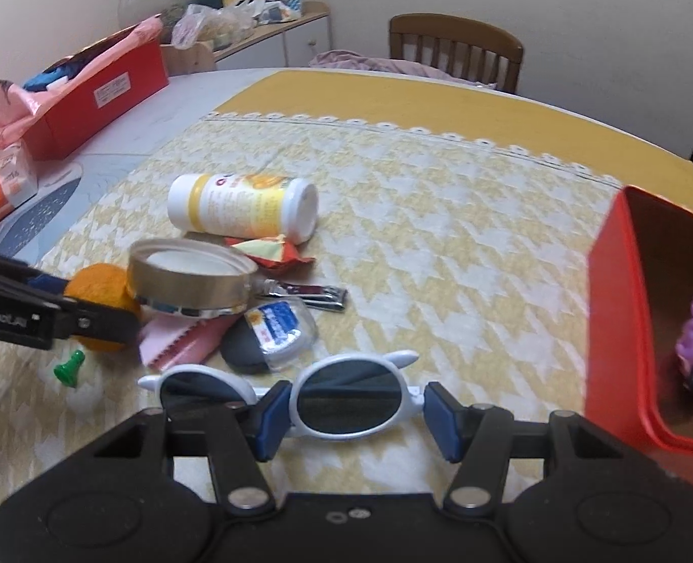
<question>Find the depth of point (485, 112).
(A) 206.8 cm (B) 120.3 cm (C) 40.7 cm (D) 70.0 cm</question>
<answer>C</answer>
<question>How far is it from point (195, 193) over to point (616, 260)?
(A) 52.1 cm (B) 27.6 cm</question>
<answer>B</answer>
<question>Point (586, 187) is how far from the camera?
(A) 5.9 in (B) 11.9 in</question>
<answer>B</answer>
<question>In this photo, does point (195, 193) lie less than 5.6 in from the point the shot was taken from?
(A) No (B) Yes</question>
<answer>A</answer>
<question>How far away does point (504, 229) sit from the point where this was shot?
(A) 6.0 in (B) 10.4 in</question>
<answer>B</answer>
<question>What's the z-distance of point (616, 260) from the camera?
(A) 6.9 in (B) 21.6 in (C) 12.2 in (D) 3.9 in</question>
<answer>A</answer>
